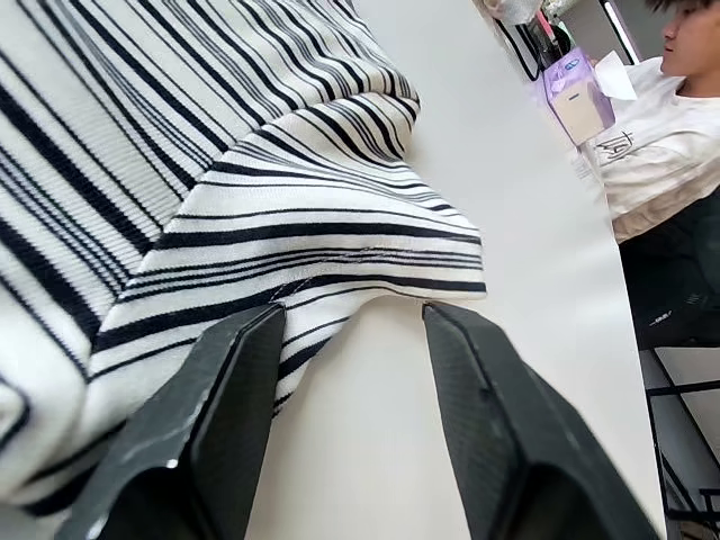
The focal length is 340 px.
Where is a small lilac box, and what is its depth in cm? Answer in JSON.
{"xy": [577, 102], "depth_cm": 54.4}
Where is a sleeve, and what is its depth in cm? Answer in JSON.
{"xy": [339, 242], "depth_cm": 11.4}
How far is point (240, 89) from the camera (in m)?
0.116
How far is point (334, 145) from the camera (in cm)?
13.3
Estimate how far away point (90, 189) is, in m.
0.076
